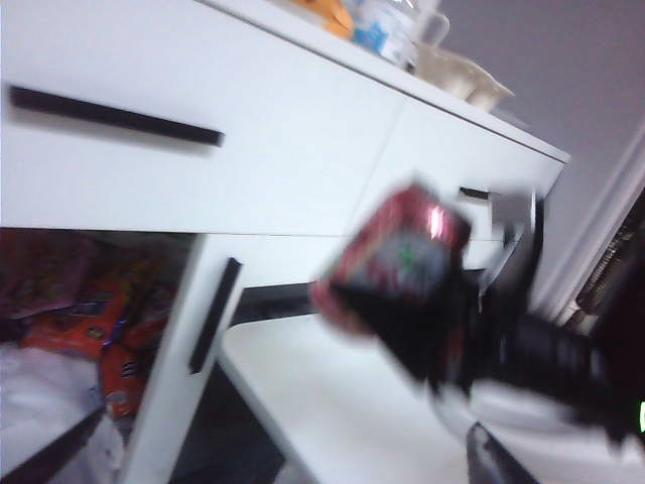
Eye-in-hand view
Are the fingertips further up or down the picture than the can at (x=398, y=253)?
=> The fingertips are further down in the picture.
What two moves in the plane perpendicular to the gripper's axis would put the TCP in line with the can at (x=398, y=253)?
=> It's 48 mm right and 57 mm down in the gripper's frame.
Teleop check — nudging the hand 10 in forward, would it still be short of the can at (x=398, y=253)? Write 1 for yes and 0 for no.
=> 0
